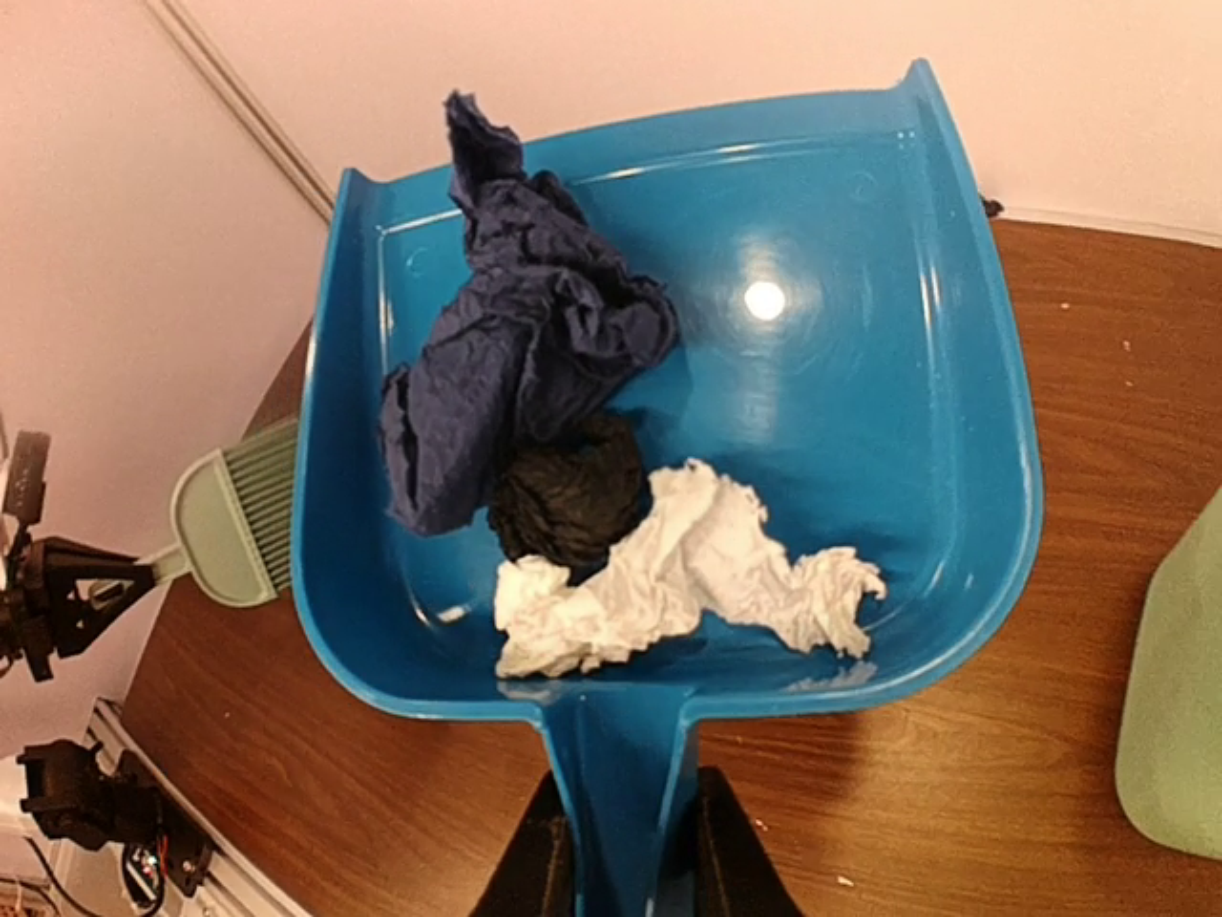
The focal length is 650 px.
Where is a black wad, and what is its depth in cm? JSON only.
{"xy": [569, 501], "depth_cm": 10.1}
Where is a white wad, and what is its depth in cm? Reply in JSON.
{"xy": [669, 574], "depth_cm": 10.0}
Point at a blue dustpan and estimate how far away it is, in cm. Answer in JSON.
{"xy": [917, 363], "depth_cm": 9.9}
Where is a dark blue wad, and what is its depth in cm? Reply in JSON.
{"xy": [516, 344], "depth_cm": 9.9}
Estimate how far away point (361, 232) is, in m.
0.127
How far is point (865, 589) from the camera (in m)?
0.092
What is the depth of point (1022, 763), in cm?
28.7
